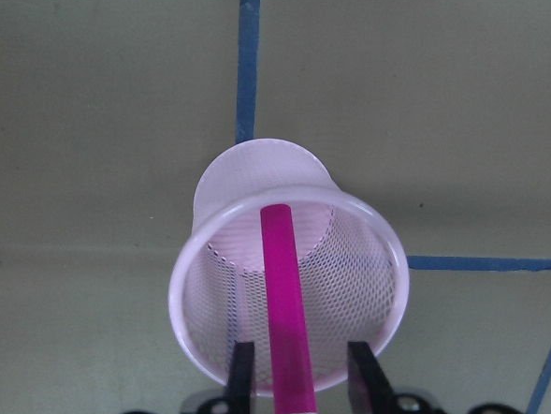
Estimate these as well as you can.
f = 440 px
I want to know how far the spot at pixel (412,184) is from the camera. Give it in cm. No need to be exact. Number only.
26
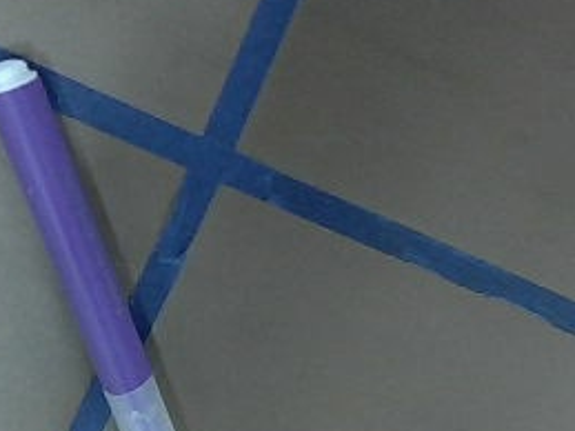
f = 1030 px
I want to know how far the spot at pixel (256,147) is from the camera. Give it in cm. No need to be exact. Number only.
30
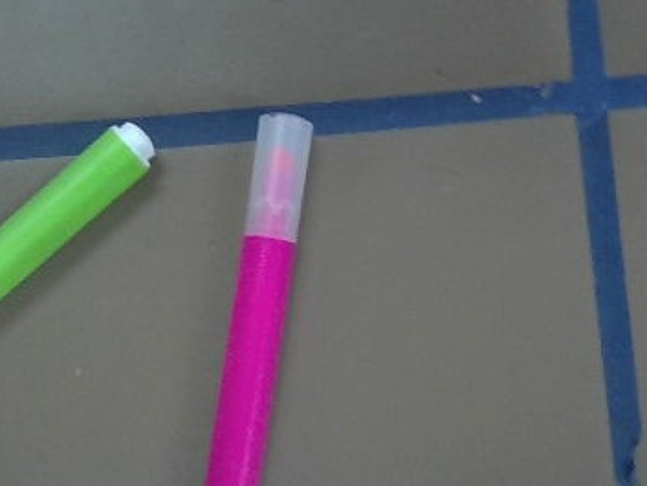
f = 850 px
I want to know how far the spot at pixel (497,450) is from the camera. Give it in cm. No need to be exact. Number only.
25
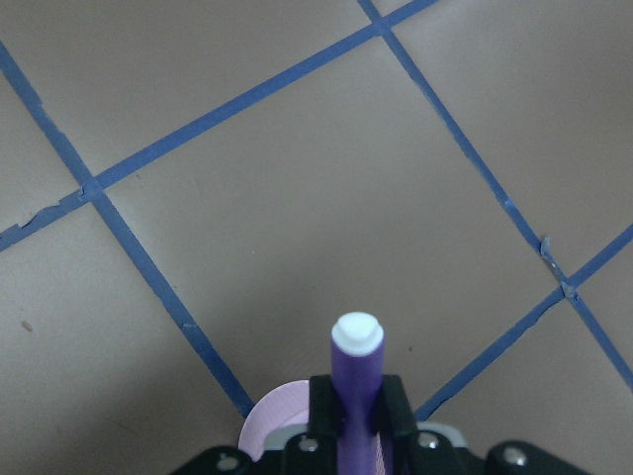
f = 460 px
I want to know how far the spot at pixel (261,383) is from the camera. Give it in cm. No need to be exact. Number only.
29
